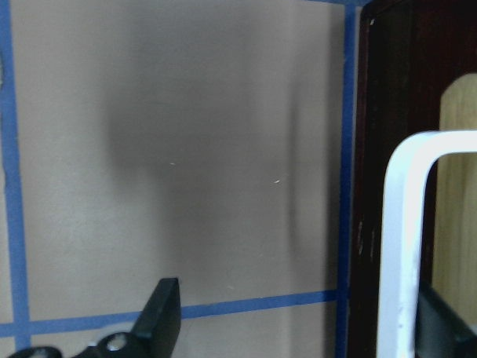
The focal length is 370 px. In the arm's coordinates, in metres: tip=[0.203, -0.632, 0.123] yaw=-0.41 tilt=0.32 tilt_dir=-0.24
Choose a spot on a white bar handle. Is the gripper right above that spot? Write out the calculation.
White bar handle: pixel (412, 161)
Spot straight below the gripper: (224, 196)
Offset right in the image ~ 0.041 m
Offset up in the image ~ 0.044 m
Image right, in the arm's axes = (cos(yaw), sin(yaw)) = (cos(-0.41), sin(-0.41)) = (0.917, -0.399)
Image up, in the arm's axes = (-sin(yaw), cos(yaw)) = (0.399, 0.917)
Move = offset right * image right + offset up * image up = 0.041 * (0.917, -0.399) + 0.044 * (0.399, 0.917) = (0.055, 0.024) m
New position = tip + move = (0.203, -0.632) + (0.055, 0.024) = (0.258, -0.608) m
Length of the move = sqrt(0.055**2 + 0.024**2) = 0.060 m
Lined up (within 0.02 m)? 0.060 >= 0.02, so no
